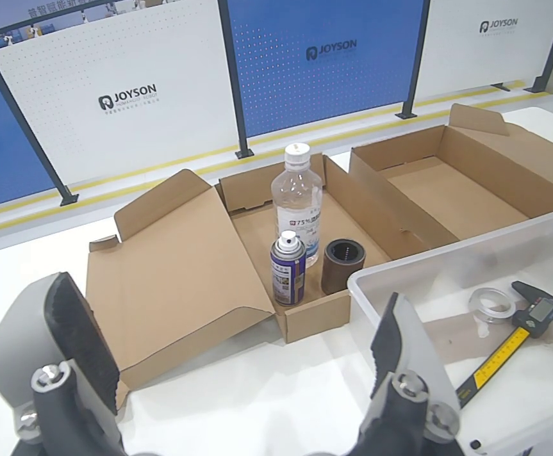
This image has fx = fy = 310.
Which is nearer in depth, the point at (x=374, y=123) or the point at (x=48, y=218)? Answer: the point at (x=48, y=218)
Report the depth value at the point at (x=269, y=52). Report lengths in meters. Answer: approx. 2.35 metres
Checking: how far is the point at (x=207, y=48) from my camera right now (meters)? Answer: approx. 2.21 metres
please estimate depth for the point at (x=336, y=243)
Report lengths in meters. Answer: approx. 0.42 metres
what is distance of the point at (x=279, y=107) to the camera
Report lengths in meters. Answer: approx. 2.60 metres
